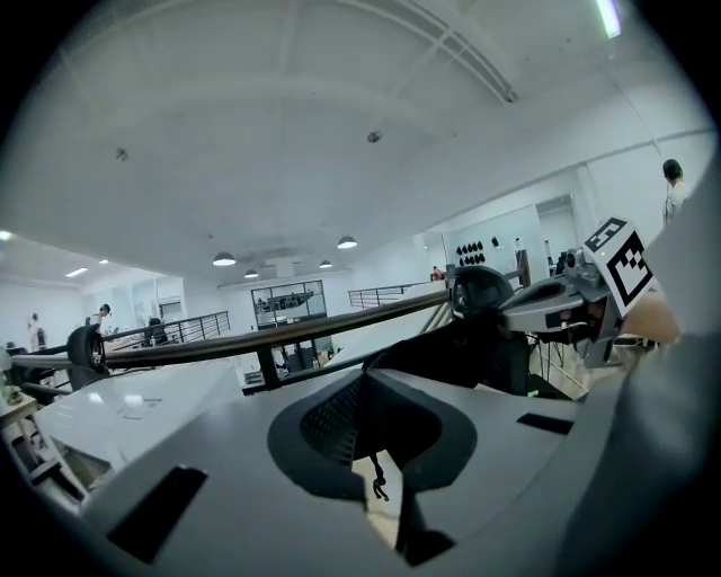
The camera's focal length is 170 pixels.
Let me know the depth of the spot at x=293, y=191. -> 3.02 metres.
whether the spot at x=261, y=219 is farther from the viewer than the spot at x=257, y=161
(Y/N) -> Y.
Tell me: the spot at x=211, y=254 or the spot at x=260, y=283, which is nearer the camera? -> The spot at x=211, y=254.
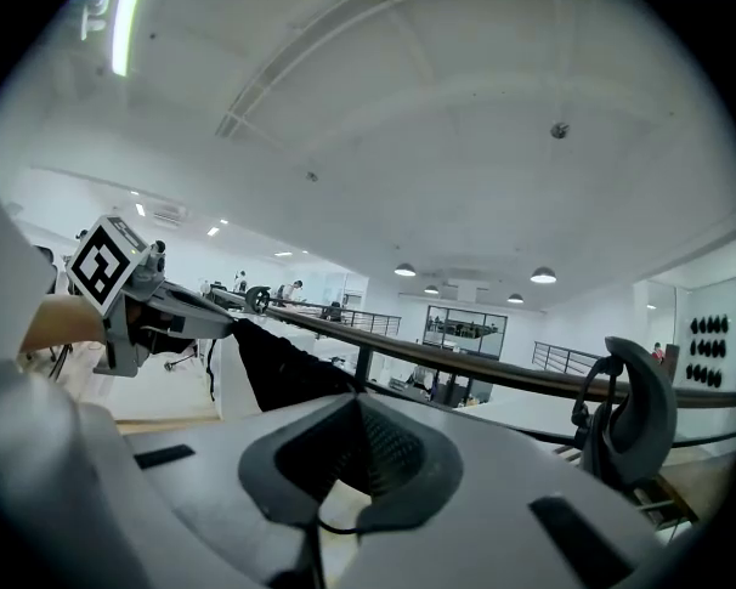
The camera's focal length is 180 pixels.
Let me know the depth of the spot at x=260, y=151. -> 2.12 metres.
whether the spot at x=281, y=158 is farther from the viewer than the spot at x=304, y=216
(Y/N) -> N.
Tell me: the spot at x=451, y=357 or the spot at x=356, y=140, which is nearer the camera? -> The spot at x=451, y=357.
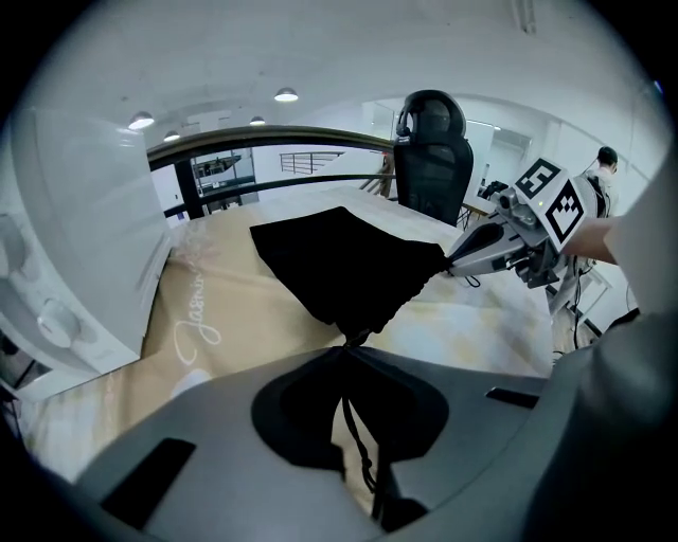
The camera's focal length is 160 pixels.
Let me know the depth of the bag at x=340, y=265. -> 0.22 metres.
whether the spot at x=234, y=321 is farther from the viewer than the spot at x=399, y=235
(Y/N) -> N.
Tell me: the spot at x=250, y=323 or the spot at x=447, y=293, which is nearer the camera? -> The spot at x=250, y=323.
